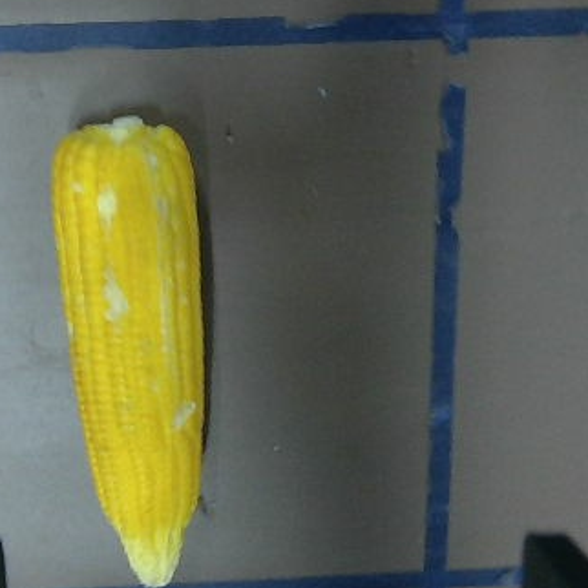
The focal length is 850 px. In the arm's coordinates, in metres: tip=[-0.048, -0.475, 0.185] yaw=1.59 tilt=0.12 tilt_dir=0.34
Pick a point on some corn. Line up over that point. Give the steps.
Corn: at (123, 178)
Spot straight below the gripper: (207, 295)
Error right in the image: about -0.029 m
Error up in the image: about 0.055 m
Image right, in the arm's axes = (cos(yaw), sin(yaw)) = (cos(1.59), sin(1.59)) = (-0.019, 1.000)
Image up, in the arm's axes = (-sin(yaw), cos(yaw)) = (-1.000, -0.019)
Move = error right * image right + error up * image up = -0.029 * (-0.019, 1.000) + 0.055 * (-1.000, -0.019) = (-0.054, -0.030) m
Target = tip + move = (-0.048, -0.475) + (-0.054, -0.030) = (-0.102, -0.505) m
Distance to move = sqrt((-0.054)^2 + (-0.030)^2) = 0.062 m
Lined up before moving (within 0.02 m)? 0.062 >= 0.02, so no
